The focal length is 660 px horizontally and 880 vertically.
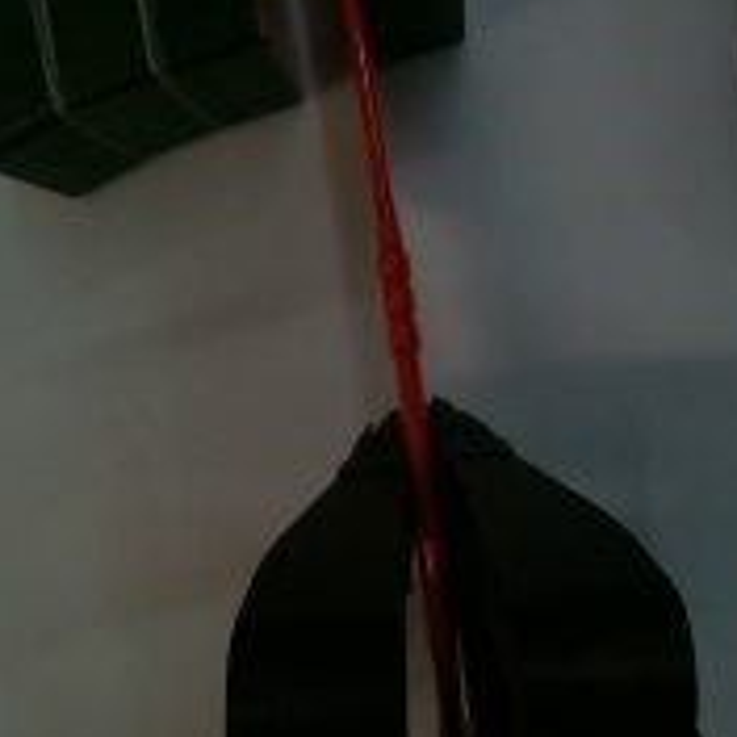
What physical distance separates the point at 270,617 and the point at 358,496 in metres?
0.027

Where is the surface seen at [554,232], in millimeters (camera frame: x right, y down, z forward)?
(46, -25, 159)

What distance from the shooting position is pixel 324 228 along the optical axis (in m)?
0.166

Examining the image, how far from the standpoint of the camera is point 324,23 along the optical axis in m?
0.163

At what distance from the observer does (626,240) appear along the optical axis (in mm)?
156

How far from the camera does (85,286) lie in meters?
0.177

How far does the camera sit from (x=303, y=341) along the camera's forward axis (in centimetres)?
16.7

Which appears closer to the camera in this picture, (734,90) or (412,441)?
(412,441)

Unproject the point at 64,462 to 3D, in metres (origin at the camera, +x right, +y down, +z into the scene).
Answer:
(-0.082, 0.019, 0.180)

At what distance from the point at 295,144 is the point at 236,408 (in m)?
0.052

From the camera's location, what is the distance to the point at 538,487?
0.321ft

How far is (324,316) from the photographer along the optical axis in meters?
0.166

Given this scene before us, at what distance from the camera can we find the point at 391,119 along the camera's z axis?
160 mm

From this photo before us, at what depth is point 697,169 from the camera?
0.501 feet

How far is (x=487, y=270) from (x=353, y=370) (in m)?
0.038

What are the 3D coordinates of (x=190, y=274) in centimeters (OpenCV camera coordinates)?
(-4.6, -1.8, 17.1)

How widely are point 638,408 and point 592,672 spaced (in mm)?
97

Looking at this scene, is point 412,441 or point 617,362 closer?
point 412,441

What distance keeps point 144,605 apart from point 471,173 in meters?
0.118

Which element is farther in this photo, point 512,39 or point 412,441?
point 512,39

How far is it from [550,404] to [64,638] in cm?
13.7
